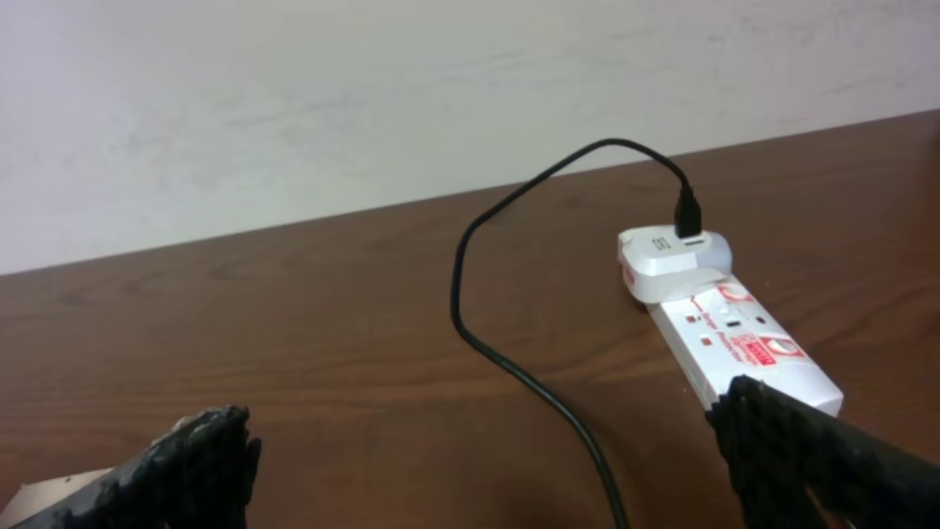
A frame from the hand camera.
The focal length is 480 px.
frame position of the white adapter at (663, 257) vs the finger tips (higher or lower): Higher.
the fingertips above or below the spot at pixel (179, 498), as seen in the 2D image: Above.
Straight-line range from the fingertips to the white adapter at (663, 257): 271 mm.
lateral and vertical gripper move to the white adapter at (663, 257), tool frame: 134 mm right and 61 mm down.
